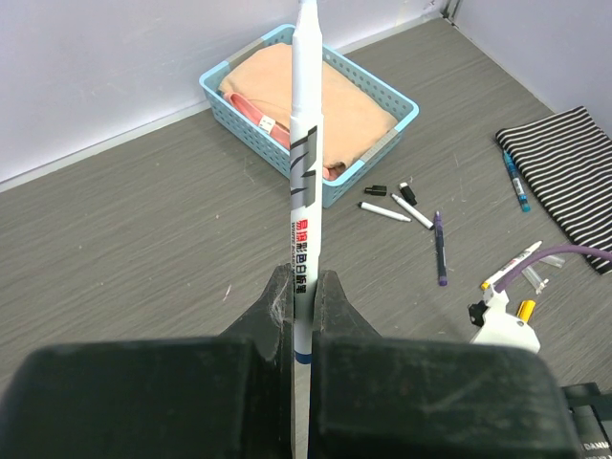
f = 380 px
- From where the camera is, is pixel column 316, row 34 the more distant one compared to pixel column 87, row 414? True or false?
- True
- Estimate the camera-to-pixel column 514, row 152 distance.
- 62.4 centimetres
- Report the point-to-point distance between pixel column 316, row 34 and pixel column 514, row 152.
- 63.8 centimetres
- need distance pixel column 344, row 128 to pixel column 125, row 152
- 36.6 centimetres
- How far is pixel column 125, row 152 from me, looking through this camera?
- 62.3 centimetres
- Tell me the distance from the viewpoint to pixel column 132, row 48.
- 55.3 centimetres
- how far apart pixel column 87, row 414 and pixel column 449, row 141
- 69.6 centimetres
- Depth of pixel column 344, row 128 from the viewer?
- 57.3 centimetres
